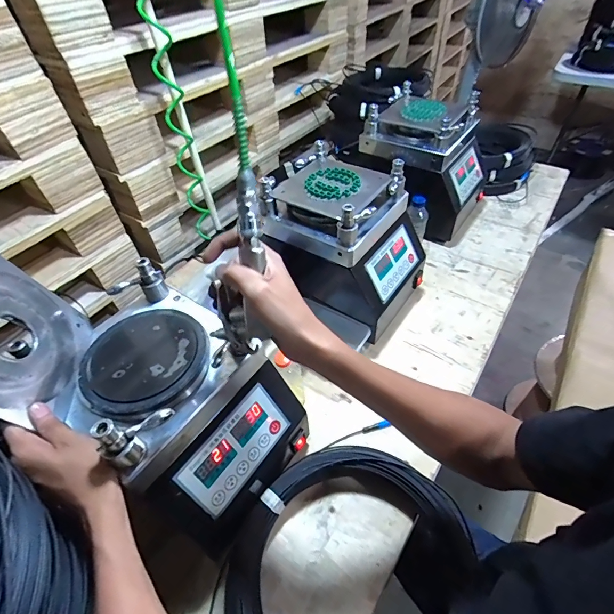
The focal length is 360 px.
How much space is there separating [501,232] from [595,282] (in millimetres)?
331

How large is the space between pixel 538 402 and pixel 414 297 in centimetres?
75.1

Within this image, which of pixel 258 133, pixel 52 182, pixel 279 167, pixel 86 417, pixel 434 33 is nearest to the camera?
pixel 86 417

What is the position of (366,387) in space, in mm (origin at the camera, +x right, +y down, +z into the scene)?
(58, 79, 355)

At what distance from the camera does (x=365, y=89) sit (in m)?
1.138

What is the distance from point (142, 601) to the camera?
293mm

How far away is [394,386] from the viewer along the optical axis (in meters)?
0.353

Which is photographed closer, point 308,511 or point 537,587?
point 537,587

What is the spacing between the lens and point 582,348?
0.898 meters

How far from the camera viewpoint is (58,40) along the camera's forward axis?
656 mm

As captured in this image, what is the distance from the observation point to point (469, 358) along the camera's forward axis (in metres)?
0.725

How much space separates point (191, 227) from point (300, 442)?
0.834 metres

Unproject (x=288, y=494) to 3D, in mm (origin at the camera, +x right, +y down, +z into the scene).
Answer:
(-27, 274, 527)

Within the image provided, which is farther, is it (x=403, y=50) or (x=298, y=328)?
(x=403, y=50)

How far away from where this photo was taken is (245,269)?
33.2 centimetres

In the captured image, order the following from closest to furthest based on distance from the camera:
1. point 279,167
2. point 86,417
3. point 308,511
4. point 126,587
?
point 126,587 → point 86,417 → point 308,511 → point 279,167

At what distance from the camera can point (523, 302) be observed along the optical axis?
180.3 centimetres

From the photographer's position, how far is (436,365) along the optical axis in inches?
28.25

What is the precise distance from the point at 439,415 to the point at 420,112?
802 millimetres

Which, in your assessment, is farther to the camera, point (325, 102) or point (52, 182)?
point (325, 102)

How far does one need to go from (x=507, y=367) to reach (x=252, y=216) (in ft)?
5.117

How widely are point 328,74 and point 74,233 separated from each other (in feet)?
3.450

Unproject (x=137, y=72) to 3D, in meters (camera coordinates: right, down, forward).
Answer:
(-0.379, -0.524, 0.806)
